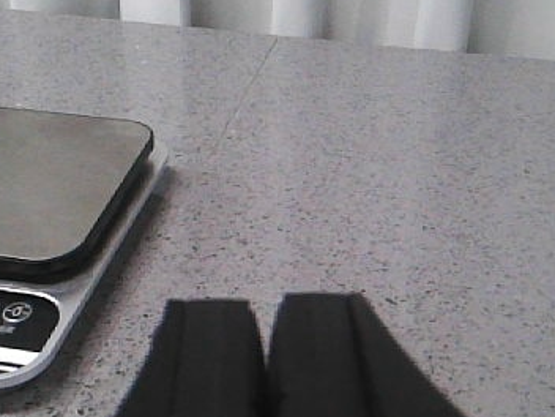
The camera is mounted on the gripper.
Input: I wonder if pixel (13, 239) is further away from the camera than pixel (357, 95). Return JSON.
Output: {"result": false}
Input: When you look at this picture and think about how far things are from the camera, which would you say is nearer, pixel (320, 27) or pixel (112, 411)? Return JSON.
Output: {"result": "pixel (112, 411)"}
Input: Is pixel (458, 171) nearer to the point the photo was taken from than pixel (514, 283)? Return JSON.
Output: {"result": false}
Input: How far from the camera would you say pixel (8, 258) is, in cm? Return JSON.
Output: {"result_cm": 34.5}
